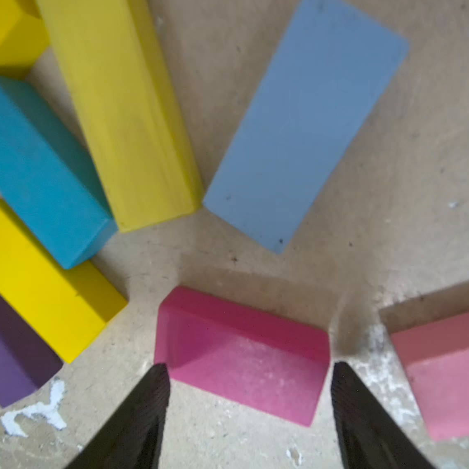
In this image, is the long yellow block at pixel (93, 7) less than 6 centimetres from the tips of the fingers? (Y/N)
N
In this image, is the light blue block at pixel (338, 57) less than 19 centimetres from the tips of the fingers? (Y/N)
Y
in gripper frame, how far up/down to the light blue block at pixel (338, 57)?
up by 9.1 centimetres
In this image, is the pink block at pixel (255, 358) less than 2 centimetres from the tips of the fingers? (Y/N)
Y
